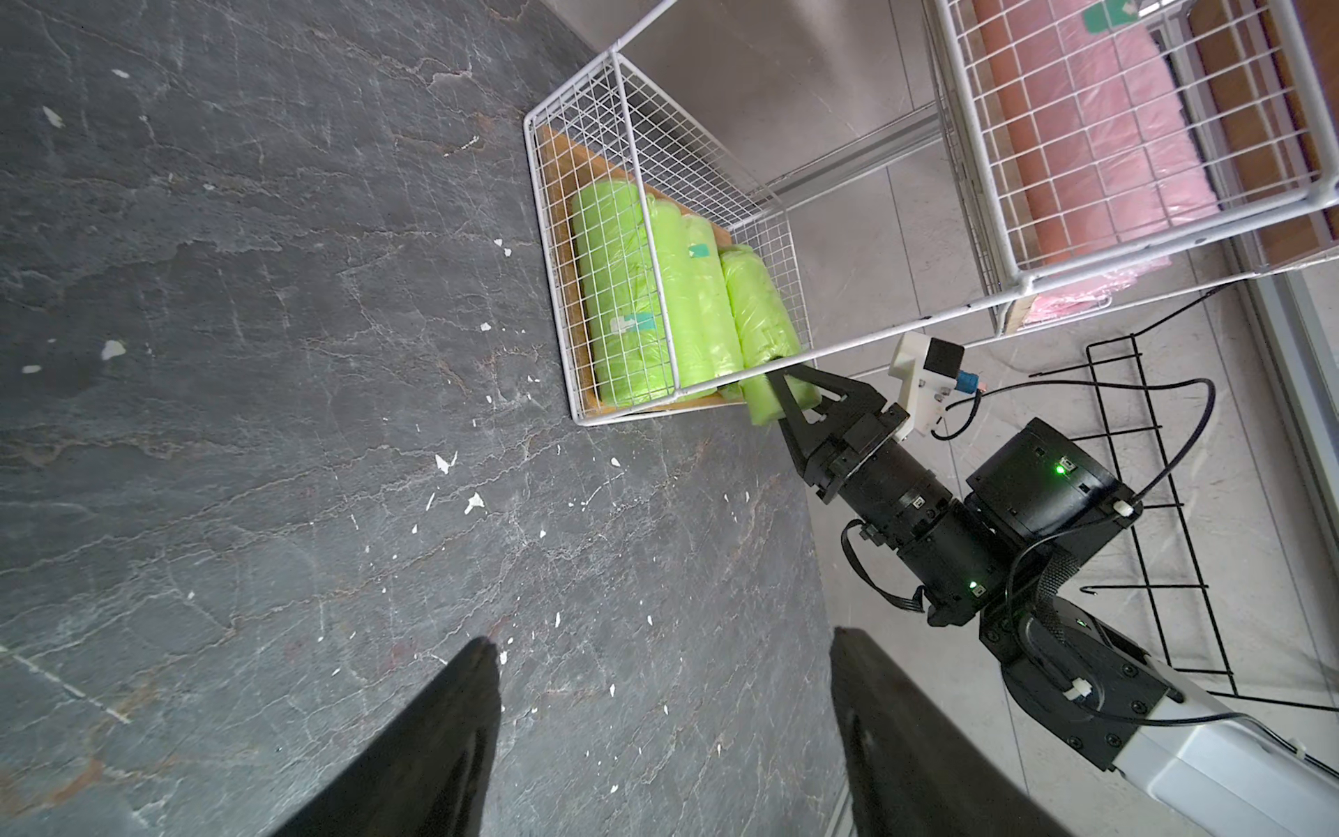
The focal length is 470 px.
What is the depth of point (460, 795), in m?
0.085
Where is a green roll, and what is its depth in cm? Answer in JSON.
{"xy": [625, 323], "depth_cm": 28.9}
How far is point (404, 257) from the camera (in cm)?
23.0
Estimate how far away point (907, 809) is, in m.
0.074
